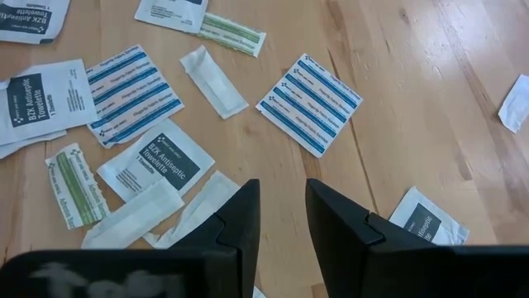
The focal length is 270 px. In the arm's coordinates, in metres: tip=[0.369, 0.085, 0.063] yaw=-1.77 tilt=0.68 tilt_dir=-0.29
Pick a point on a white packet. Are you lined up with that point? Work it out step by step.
White packet: pixel (226, 100)
Spot straight below the gripper: (271, 210)
Offset right in the image ≈ -0.033 m
Offset up in the image ≈ 0.077 m
Image right, in the arm's axes = (cos(yaw), sin(yaw)) = (cos(-1.77), sin(-1.77)) = (-0.198, -0.980)
Image up, in the arm's axes = (-sin(yaw), cos(yaw)) = (0.980, -0.198)
Move = offset right × image right + offset up × image up = -0.033 × (-0.198, -0.980) + 0.077 × (0.980, -0.198) = (0.082, 0.017) m
New position = tip + move = (0.369, 0.085) + (0.082, 0.017) = (0.451, 0.102) m
Distance to move = √(0.082² + 0.017²) = 0.084 m
Lined up (within 0.02 m)? 0.084 ≥ 0.02, so no
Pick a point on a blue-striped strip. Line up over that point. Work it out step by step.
Blue-striped strip: pixel (270, 108)
Spot straight below the gripper: (271, 210)
Offset right in the image ≈ -0.002 m
Offset up in the image ≈ 0.073 m
Image right, in the arm's axes = (cos(yaw), sin(yaw)) = (cos(-1.77), sin(-1.77)) = (-0.198, -0.980)
Image up, in the arm's axes = (-sin(yaw), cos(yaw)) = (0.980, -0.198)
Move = offset right × image right + offset up × image up = -0.002 × (-0.198, -0.980) + 0.073 × (0.980, -0.198) = (0.072, -0.012) m
New position = tip + move = (0.369, 0.085) + (0.072, -0.012) = (0.441, 0.073) m
Distance to move = √(0.072² + (-0.012)²) = 0.073 m
Lined up already (within 0.02 m)? 0.073 ≥ 0.02, so no
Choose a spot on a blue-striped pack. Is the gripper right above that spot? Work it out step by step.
Blue-striped pack: pixel (309, 104)
Spot straight below the gripper: (271, 210)
Offset right in the image ≈ 0.029 m
Offset up in the image ≈ 0.078 m
Image right, in the arm's axes = (cos(yaw), sin(yaw)) = (cos(-1.77), sin(-1.77)) = (-0.198, -0.980)
Image up, in the arm's axes = (-sin(yaw), cos(yaw)) = (0.980, -0.198)
Move = offset right × image right + offset up × image up = 0.029 × (-0.198, -0.980) + 0.078 × (0.980, -0.198) = (0.071, -0.044) m
New position = tip + move = (0.369, 0.085) + (0.071, -0.044) = (0.440, 0.041) m
Distance to move = √(0.071² + (-0.044)²) = 0.084 m
Lined up (within 0.02 m)? 0.084 ≥ 0.02, so no
